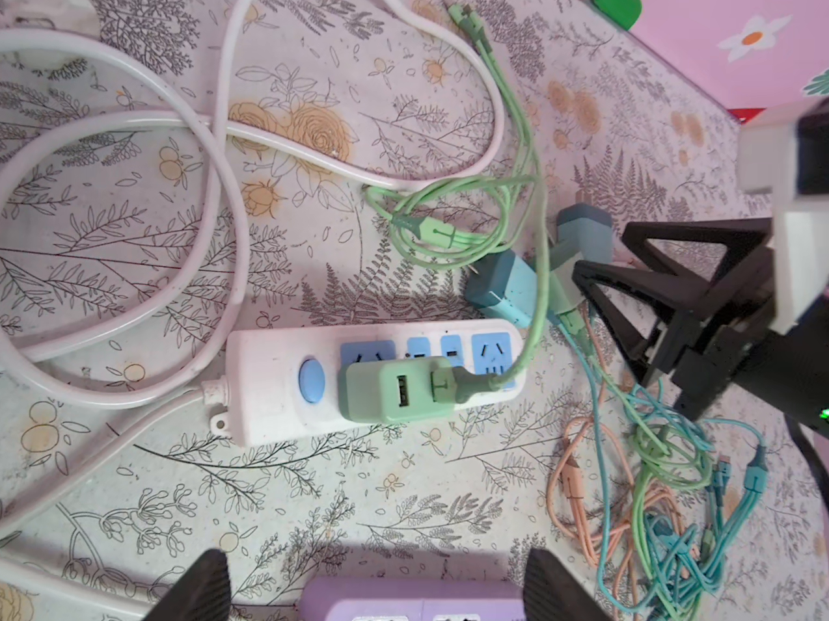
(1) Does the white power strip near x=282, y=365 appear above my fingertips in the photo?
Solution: Yes.
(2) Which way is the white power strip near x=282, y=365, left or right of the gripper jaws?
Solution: Left.
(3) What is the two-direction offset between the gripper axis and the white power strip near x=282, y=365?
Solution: Left: 4.7cm, then down: 2.3cm.
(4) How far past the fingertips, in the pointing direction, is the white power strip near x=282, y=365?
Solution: 11.3cm.
